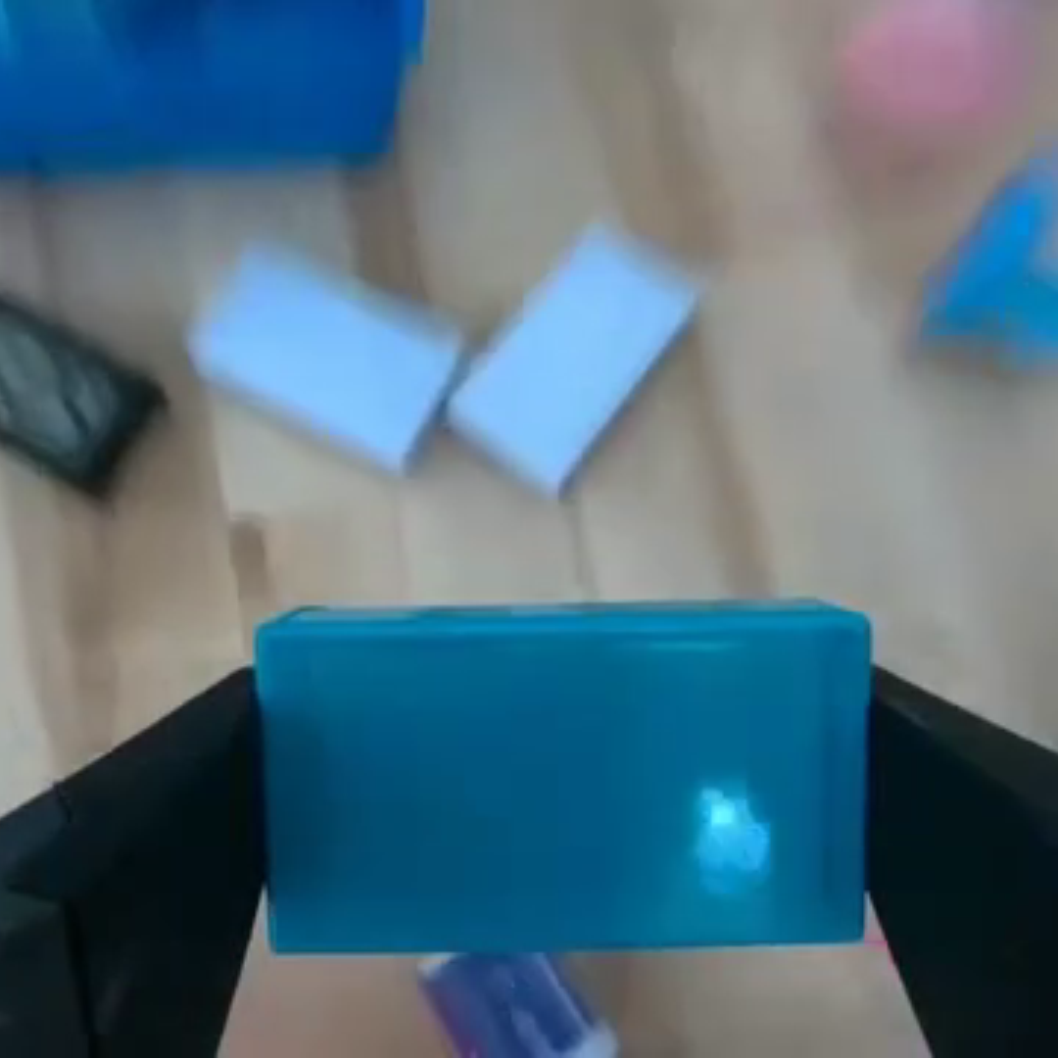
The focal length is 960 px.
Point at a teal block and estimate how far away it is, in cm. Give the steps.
Pixel: (565, 774)
Opposite edges: (264, 783), (861, 773)
Size in the image = √((861 - 264)² + (783 - 773)²) = 597 px
Real size ≈ 5.9 cm
Distance from the camera = focal length × real size / size in the image = 960 × 5.9 / 597 = 9.5 cm
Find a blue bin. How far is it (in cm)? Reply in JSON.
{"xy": [36, 86], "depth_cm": 22.7}
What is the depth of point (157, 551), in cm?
24.2
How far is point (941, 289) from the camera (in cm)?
23.5
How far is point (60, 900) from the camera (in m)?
0.06
